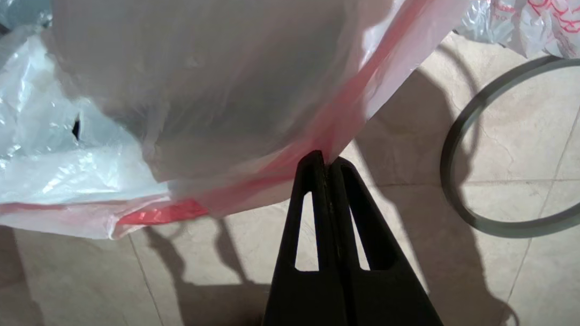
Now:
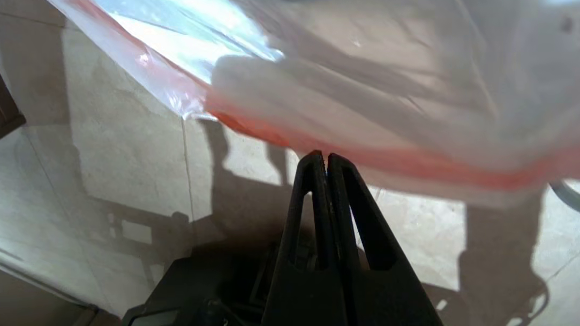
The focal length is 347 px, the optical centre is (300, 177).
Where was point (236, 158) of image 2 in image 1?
[193, 270]
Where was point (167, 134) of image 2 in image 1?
[123, 265]
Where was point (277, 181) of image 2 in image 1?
[237, 281]
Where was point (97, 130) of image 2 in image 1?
[54, 279]
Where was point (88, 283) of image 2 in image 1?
out of view
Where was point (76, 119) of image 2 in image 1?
[31, 274]
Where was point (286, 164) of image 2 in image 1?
[240, 263]
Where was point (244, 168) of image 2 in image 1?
[203, 277]
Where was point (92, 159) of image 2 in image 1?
[54, 308]
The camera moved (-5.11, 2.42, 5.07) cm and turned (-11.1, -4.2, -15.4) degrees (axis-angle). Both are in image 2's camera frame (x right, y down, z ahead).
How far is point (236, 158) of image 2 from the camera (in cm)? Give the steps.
Match in image 1: (193, 270)
Lens distortion: small
With the camera's turn undone = (193, 270) rotated by (11.1, 4.2, 15.4) degrees = (211, 174)
Shift in x = 211 - 236 = -25 px
Pixels from centre = 211 - 300 = -89 px
Depth = (focal length · move right - pixels from centre · move ahead) / shift = (347 · (-5.11) - (-89) · 5.07) / (-25) = (-1773.17 - (-451.23)) / (-25) = -1321.94 / (-25) = 52.9 cm
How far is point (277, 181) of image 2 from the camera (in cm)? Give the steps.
Match in image 1: (237, 281)
Lens distortion: small
With the camera's turn undone = (237, 281) rotated by (11.1, 4.2, 15.4) degrees = (249, 195)
Shift in x = 249 - 277 = -28 px
Pixels from centre = 249 - 300 = -51 px
Depth = (focal length · move right - pixels from centre · move ahead) / shift = (347 · (-5.11) - (-51) · 5.07) / (-28) = (-1773.17 - (-258.57)) / (-28) = -1514.6 / (-28) = 54.1 cm
